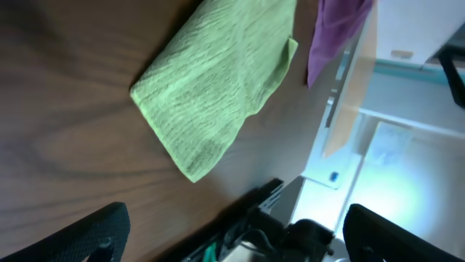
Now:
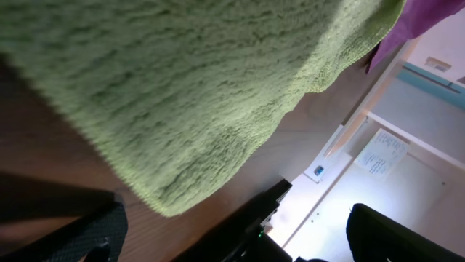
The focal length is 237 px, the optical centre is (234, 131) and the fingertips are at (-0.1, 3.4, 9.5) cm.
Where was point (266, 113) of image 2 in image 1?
[224, 131]
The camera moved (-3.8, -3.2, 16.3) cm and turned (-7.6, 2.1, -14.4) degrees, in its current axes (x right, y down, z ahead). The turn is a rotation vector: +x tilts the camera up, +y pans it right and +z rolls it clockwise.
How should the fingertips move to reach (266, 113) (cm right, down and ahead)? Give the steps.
In image 1: (224, 131)
Lens distortion: small
With the camera's turn undone = (224, 131) rotated by (7.6, -2.1, 14.4) degrees = (220, 96)
Shift in x = 220 - 266 = -46 px
Pixels from centre = 220 - 234 = -14 px
Depth = (focal length * move right - pixels from centre * move ahead) / shift = (237 * (-3.8) - (-14) * 16.3) / (-46) = (-900.6 - (-228.2)) / (-46) = -672.4 / (-46) = 14.6 cm
Right of the camera = (x - centre x) * depth / focal length = (266 - 234) * 14.6 / 237 = 2.0 cm
Down from the camera = (y - centre y) * depth / focal length = (113 - 131) * 14.6 / 237 = -1.1 cm
From the fingertips = (right, down, depth) - fingertips = (2.0, -1.1, 14.6) - (-0.1, 3.4, 9.5) = (2.1, -4.5, 5.1) cm
Would closing now pinch that exact spot? no
